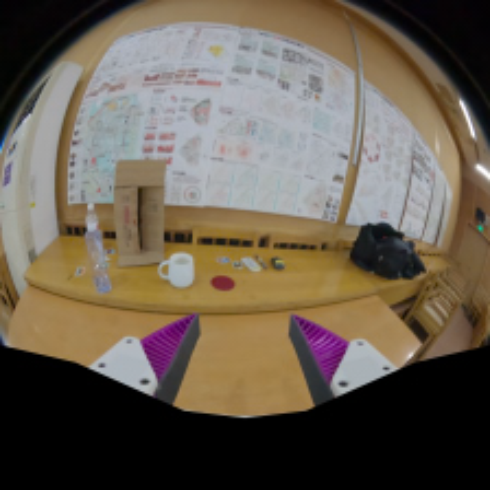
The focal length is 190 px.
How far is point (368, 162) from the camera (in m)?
1.02
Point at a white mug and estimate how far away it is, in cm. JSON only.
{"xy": [180, 265], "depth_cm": 58.1}
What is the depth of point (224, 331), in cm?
54.3
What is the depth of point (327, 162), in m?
0.97
